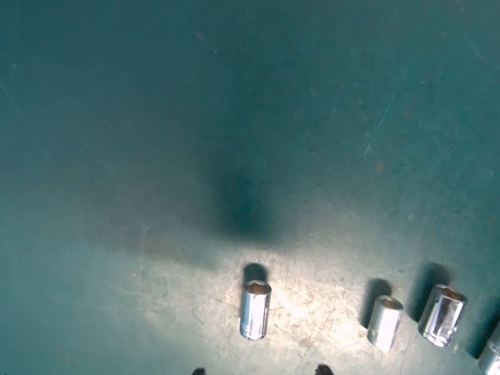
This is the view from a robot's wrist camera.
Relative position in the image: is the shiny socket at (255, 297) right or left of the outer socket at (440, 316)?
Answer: Left
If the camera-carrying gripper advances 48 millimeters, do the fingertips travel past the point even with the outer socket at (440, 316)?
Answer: Yes
